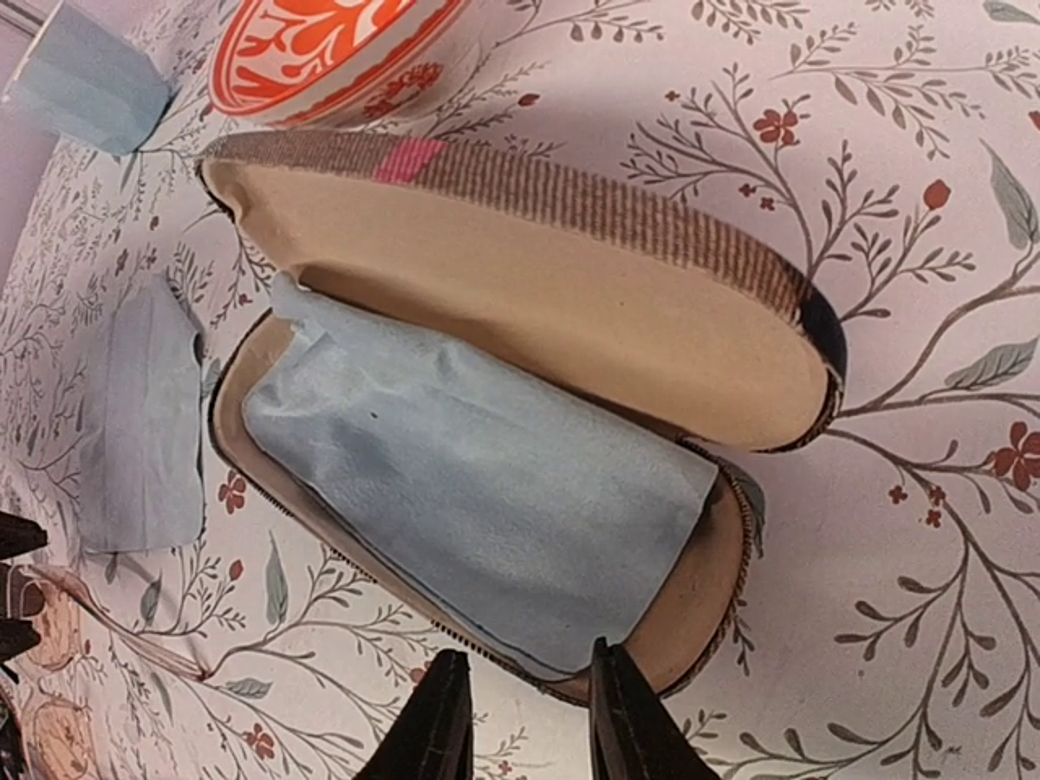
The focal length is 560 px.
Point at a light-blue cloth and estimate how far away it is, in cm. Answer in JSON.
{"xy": [142, 405], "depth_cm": 22.5}
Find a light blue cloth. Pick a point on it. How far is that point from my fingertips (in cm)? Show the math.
Where the fingertips would meet: at (529, 670), depth ~ 9.3 cm
Light blue cloth: at (532, 511), depth ~ 12.4 cm
Forward = object depth - fingertip depth = 12.4 - 9.3 = 3.1 cm
Right of the fingertips ~ 0.1 cm
Down from the fingertips ~ -2.4 cm
Distance = sqrt(forward**2 + right**2 + down**2) = sqrt(3.1**2 + 0.1**2 + (-2.4)**2) = 3.9 cm
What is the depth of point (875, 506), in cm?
10.5
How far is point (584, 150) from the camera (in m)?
0.15
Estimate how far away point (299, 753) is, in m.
0.15
